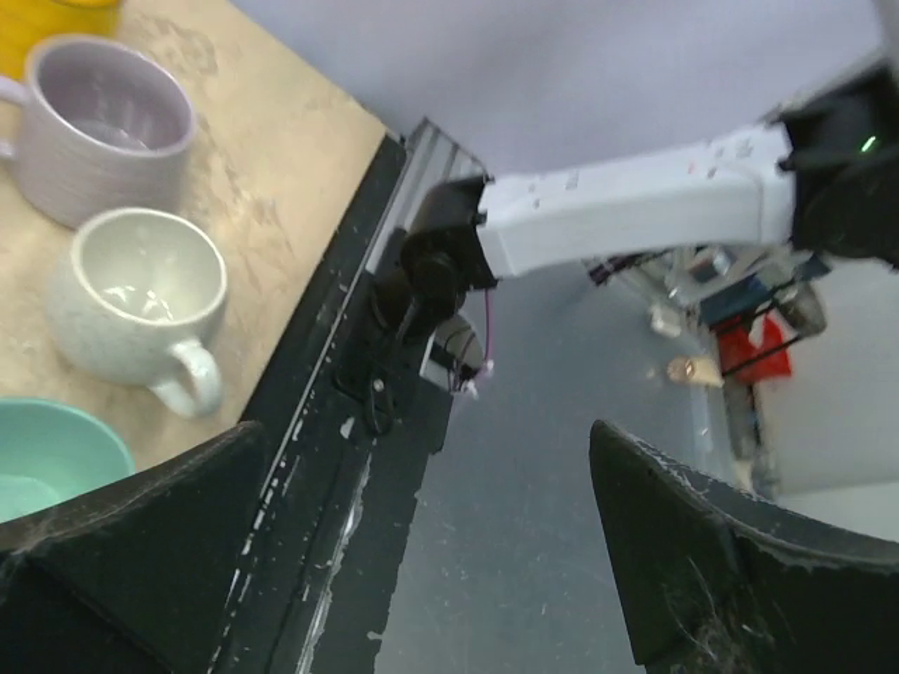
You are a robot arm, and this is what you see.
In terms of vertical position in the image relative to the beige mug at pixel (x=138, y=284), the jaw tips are further down.
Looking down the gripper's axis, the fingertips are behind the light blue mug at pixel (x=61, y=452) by 7 centimetres.
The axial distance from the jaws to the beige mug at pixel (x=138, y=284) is 19 centimetres.
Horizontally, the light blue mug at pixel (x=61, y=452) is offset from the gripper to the left.
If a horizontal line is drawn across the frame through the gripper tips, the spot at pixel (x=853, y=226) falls above it.
